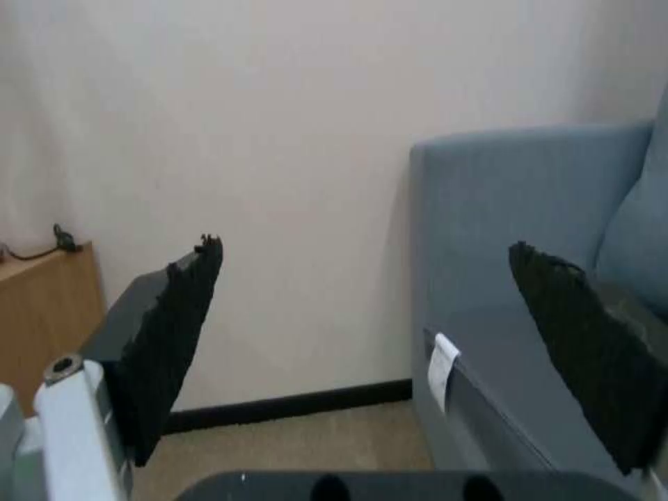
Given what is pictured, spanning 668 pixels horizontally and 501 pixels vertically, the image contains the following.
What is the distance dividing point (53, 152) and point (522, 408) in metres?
1.076

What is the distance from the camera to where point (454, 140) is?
77.5 centimetres

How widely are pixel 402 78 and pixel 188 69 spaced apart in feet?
1.772

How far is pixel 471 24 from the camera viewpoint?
871 mm

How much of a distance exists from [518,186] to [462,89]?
0.260 metres

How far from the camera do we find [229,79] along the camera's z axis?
33.39 inches

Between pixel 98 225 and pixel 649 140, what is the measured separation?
4.367ft

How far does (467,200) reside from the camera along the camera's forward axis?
0.771 metres

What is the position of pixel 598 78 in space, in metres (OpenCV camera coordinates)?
(0.715, -0.348, 0.917)

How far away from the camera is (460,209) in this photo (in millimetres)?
772

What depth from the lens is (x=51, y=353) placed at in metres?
0.699

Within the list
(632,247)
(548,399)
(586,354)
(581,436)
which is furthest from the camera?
(632,247)

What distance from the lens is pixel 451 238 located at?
0.775 metres

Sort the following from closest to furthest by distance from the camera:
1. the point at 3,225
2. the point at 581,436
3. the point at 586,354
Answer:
the point at 586,354
the point at 581,436
the point at 3,225

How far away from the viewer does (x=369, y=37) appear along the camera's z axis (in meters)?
0.858

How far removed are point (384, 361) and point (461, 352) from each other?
44.0 cm

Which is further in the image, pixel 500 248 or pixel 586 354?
pixel 500 248

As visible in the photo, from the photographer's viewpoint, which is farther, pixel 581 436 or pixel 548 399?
pixel 548 399

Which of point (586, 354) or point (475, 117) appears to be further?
point (475, 117)

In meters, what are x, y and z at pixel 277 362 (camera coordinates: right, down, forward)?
(-0.164, 0.242, 0.969)

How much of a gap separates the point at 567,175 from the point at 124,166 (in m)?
1.064

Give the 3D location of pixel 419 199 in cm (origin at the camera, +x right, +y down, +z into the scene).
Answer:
(20.4, -9.1, 81.2)

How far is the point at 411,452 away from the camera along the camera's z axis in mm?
863
